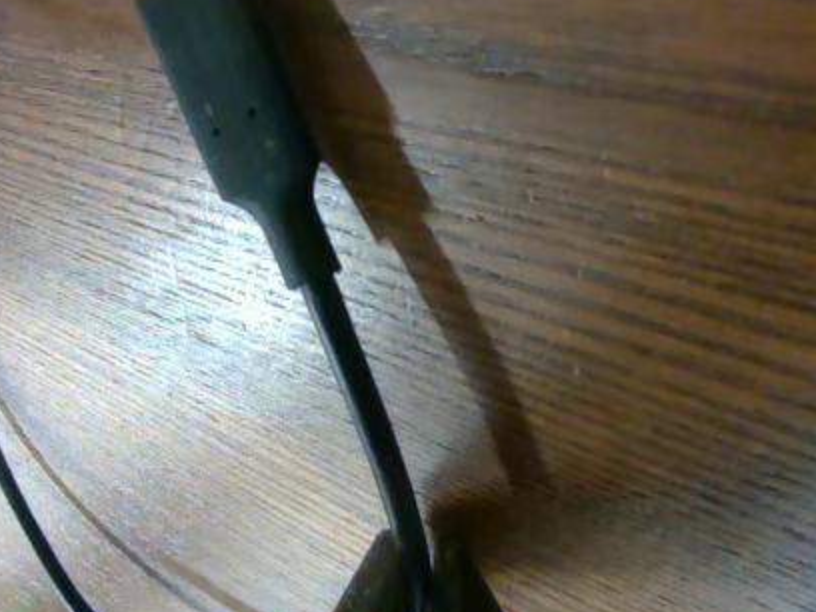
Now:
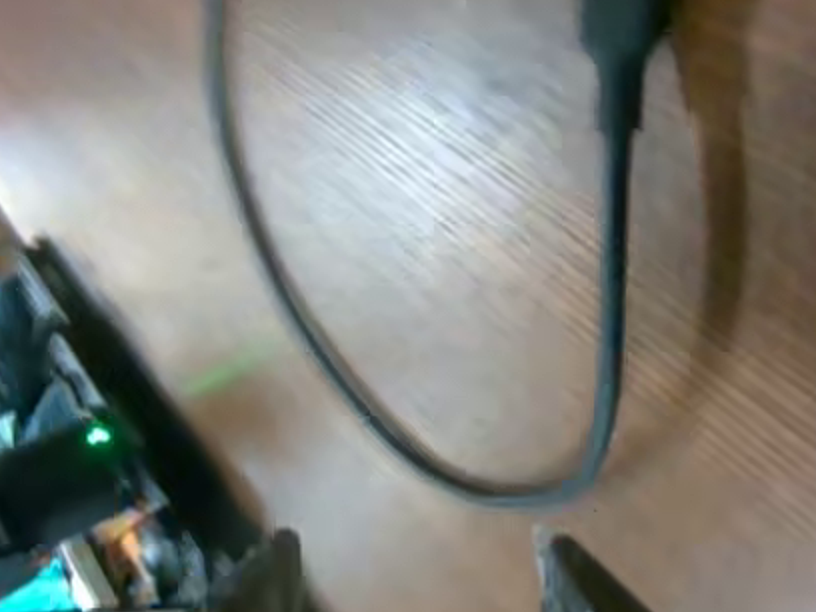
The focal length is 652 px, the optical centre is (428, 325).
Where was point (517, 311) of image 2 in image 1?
[210, 491]
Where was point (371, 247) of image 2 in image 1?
[83, 452]
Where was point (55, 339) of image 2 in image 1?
out of view
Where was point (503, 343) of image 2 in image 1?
[214, 523]
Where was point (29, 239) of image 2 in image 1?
out of view
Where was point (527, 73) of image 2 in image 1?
[119, 277]
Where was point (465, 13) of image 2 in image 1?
[55, 231]
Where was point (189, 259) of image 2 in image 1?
out of view
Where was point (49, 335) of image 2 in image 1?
out of view
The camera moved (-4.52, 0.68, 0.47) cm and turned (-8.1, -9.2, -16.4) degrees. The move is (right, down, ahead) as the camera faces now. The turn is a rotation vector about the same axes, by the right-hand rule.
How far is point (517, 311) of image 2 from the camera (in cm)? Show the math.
Match in image 1: (210, 491)
Lens distortion: small
With the camera's turn undone = (210, 491) rotated by (8.1, 9.2, 16.4) degrees = (301, 343)
Shift in x = 301 - 517 = -216 px
Pixels from centre = 301 - 428 = -127 px
Depth = (focal length * move right - pixels from centre * move ahead) / shift = (652 * (-4.52) - (-127) * 0.47) / (-216) = (-2947.04 - (-59.69)) / (-216) = -2887.35 / (-216) = 13.4 cm
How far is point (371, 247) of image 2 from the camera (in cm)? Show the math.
Match in image 1: (83, 452)
Lens distortion: small
With the camera's turn undone = (83, 452) rotated by (8.1, 9.2, 16.4) degrees = (201, 274)
Shift in x = 201 - 371 = -170 px
Pixels from centre = 201 - 428 = -227 px
Depth = (focal length * move right - pixels from centre * move ahead) / shift = (652 * (-4.52) - (-227) * 0.47) / (-170) = (-2947.04 - (-106.69)) / (-170) = -2840.35 / (-170) = 16.7 cm
